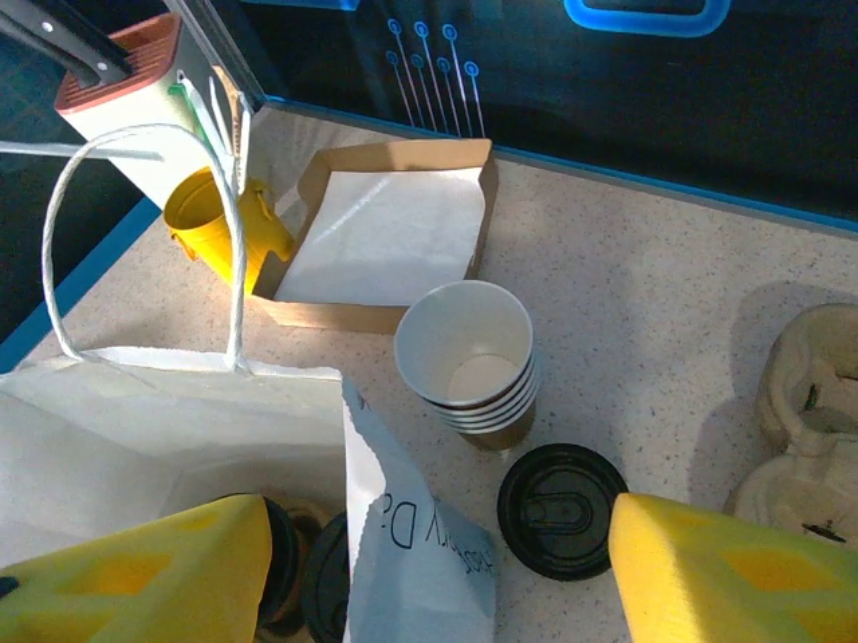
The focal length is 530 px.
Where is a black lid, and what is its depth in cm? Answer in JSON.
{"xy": [558, 494], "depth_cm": 37.4}
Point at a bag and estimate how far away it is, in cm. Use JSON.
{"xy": [126, 436], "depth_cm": 31.0}
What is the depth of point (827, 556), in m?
0.067
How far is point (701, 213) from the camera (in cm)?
49.5
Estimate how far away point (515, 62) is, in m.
0.526
